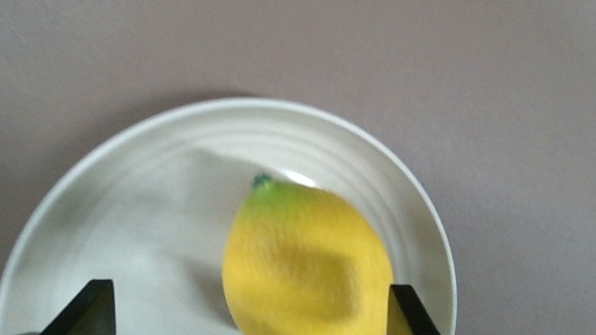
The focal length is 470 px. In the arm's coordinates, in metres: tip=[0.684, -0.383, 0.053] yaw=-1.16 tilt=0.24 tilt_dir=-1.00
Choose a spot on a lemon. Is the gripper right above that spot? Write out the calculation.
Lemon: pixel (306, 281)
Going straight down, the gripper lands at: (249, 298)
Offset right in the image ≈ 0.020 m
Offset up in the image ≈ 0.006 m
Image right, in the arm's axes = (cos(yaw), sin(yaw)) = (cos(-1.16), sin(-1.16)) = (0.399, -0.917)
Image up, in the arm's axes = (-sin(yaw), cos(yaw)) = (0.917, 0.399)
Move = offset right × image right + offset up × image up = 0.020 × (0.399, -0.917) + 0.006 × (0.917, 0.399) = (0.013, -0.016) m
Target = tip + move = (0.684, -0.383) + (0.013, -0.016) = (0.697, -0.399) m
Distance to move = √(0.013² + (-0.016)²) = 0.021 m
Lined up (within 0.02 m)? 0.021 ≥ 0.02, so no
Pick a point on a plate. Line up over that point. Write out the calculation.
Plate: pixel (111, 221)
Going straight down, the gripper lands at: (249, 298)
Offset right in the image ≈ -0.052 m
Offset up in the image ≈ 0.024 m
Image right, in the arm's axes = (cos(yaw), sin(yaw)) = (cos(-1.16), sin(-1.16)) = (0.399, -0.917)
Image up, in the arm's axes = (-sin(yaw), cos(yaw)) = (0.917, 0.399)
Move = offset right × image right + offset up × image up = -0.052 × (0.399, -0.917) + 0.024 × (0.917, 0.399) = (0.001, 0.057) m
Target = tip + move = (0.684, -0.383) + (0.001, 0.057) = (0.685, -0.326) m
Distance to move = √(0.001² + 0.057²) = 0.057 m
Lined up already (within 0.02 m)? 0.057 ≥ 0.02, so no
